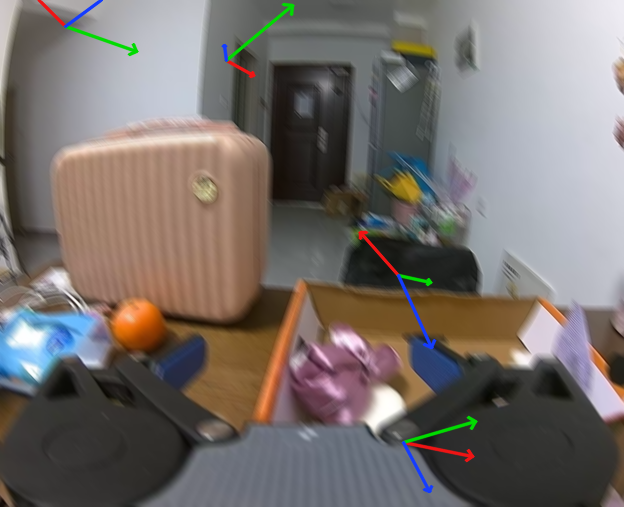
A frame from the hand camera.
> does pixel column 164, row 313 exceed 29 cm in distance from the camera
Yes
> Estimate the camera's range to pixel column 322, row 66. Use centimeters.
The distance from the camera to pixel column 322, row 66 is 399 cm.
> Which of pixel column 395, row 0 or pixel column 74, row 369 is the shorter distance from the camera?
From the camera's viewpoint, the closer of pixel column 395, row 0 and pixel column 74, row 369 is pixel column 74, row 369.
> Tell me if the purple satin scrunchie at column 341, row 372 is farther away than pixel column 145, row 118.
No
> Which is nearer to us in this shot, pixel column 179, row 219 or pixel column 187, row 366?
Comparing pixel column 179, row 219 with pixel column 187, row 366, the nearer to the camera is pixel column 187, row 366.
